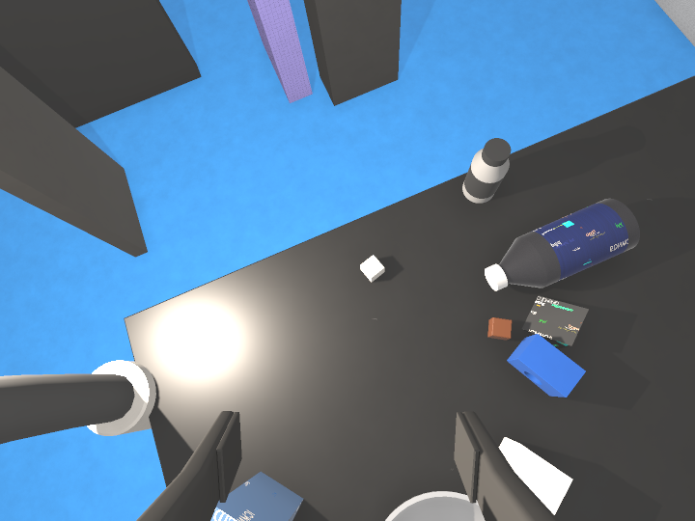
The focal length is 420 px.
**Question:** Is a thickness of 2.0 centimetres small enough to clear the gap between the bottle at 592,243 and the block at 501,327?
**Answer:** Yes

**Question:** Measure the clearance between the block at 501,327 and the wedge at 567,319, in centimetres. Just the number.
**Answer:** 1.8

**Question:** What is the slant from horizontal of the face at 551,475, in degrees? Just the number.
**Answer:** 0

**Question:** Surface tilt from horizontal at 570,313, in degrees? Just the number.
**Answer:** 38

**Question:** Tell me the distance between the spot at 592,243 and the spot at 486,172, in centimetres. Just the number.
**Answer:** 14.3

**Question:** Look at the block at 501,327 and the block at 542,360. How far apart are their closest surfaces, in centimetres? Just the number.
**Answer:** 1.5

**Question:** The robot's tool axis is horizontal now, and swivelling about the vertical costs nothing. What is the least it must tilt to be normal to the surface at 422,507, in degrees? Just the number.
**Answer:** 36

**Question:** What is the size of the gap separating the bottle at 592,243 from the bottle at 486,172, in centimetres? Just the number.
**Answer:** 6.9

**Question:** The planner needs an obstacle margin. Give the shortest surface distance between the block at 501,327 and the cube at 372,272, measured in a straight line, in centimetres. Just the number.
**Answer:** 14.4

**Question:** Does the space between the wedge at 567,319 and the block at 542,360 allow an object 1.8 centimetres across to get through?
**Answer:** No

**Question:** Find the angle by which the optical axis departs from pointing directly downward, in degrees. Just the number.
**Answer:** 17

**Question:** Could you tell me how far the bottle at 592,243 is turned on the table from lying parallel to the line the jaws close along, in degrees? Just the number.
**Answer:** 23

